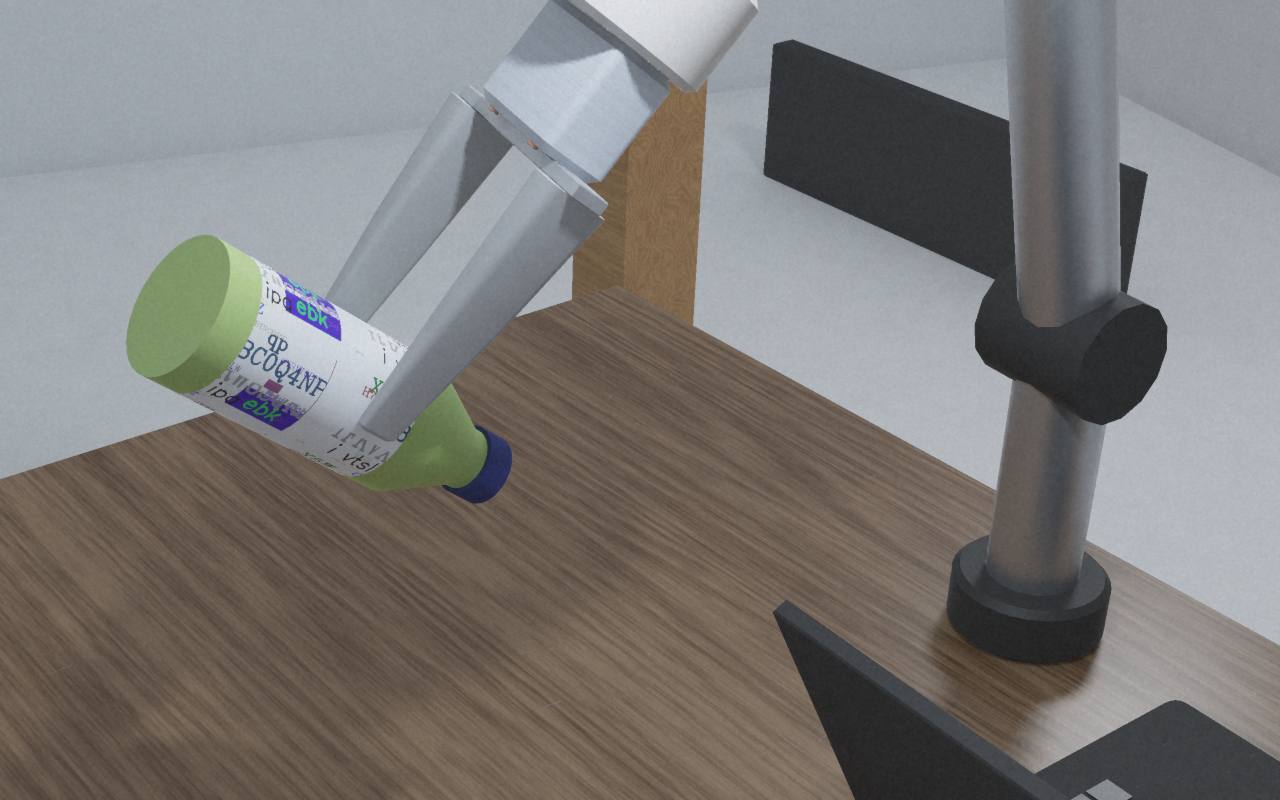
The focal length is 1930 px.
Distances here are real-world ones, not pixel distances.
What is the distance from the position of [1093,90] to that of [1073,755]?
33.1 cm

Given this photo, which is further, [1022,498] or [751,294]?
[751,294]

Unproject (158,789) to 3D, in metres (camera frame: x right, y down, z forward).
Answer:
(-0.234, 0.190, 0.939)

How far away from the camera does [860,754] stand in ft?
2.666

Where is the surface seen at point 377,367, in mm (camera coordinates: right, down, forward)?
(-99, -12, 729)

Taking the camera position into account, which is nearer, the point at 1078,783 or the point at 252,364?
the point at 252,364

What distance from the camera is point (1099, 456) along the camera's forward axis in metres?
1.033

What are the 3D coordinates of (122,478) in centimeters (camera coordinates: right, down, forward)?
(-32.0, 4.9, 119.4)

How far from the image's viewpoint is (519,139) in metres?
0.730

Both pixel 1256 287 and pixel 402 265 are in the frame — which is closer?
pixel 402 265

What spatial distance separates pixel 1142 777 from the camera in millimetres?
958

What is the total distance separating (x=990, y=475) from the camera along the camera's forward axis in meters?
2.956

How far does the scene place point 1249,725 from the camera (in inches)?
40.11

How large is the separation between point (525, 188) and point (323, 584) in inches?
18.05

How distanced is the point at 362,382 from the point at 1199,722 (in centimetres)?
51.2

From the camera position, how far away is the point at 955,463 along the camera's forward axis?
2984 mm

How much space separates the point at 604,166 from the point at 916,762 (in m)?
0.263

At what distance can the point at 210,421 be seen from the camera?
1.262m

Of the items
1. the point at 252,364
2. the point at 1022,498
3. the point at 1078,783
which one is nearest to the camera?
the point at 252,364

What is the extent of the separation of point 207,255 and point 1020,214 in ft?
1.422

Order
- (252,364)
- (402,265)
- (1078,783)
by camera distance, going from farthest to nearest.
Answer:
(1078,783) → (402,265) → (252,364)

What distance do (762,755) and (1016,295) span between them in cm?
27.1

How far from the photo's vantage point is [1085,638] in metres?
1.057
